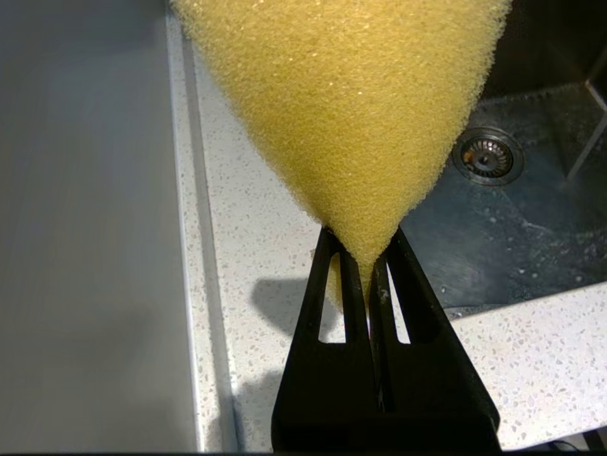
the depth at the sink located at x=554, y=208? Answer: ~601 millimeters
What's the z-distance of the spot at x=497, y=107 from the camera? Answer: ~710 millimeters
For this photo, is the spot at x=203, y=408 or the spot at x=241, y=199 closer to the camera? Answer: the spot at x=203, y=408
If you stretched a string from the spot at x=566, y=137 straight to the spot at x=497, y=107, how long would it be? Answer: ~125 millimeters
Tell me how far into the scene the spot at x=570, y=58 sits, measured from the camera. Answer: ~668 millimeters
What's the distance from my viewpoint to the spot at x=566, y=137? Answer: ~659 millimeters
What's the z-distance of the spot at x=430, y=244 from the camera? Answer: ~586 millimeters
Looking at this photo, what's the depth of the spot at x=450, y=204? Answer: ~618 millimeters
